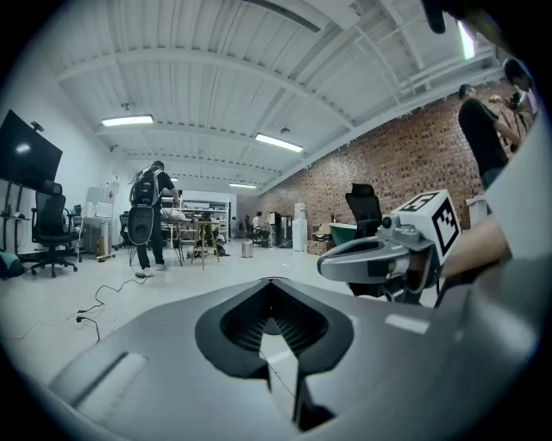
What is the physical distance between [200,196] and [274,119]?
169.37 inches

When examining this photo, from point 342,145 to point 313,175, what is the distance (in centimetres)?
111.4

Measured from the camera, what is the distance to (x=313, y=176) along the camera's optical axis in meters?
3.44

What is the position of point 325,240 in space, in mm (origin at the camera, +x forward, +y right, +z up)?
(2538, 1104, -455)

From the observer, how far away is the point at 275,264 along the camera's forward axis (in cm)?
206.0

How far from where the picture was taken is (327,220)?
2.98 m

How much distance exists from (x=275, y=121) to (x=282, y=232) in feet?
10.00

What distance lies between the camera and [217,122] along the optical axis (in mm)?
2394

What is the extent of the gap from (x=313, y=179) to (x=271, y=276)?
2.86 m

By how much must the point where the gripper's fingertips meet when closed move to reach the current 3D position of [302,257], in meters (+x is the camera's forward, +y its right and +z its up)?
(2.465, 0.618, -0.739)

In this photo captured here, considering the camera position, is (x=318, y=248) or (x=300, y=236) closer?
(x=318, y=248)

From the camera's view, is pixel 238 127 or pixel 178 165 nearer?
pixel 238 127

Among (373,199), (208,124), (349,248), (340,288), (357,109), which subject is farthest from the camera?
(208,124)

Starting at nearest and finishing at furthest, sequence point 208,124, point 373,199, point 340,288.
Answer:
1. point 340,288
2. point 373,199
3. point 208,124

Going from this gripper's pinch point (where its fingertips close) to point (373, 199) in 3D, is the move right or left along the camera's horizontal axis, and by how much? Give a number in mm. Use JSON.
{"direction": "right", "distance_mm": 1287}

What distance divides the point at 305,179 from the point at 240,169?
2.29m

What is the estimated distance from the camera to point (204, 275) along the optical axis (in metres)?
1.49

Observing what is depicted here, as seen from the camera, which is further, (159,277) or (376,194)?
(376,194)

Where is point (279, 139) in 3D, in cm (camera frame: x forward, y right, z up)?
(253.8, 15.5, 171.5)

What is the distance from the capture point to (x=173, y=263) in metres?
1.85

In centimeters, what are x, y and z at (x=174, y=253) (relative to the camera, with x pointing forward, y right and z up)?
(269.5, -237.0, -85.8)

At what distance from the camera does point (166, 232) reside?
3.98 metres

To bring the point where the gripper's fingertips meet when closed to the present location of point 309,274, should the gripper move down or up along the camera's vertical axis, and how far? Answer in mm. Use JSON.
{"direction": "down", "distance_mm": 652}

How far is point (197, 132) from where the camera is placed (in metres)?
2.39

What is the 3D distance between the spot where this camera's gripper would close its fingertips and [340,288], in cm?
128.0

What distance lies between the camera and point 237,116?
2295mm

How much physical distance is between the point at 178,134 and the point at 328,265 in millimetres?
4052
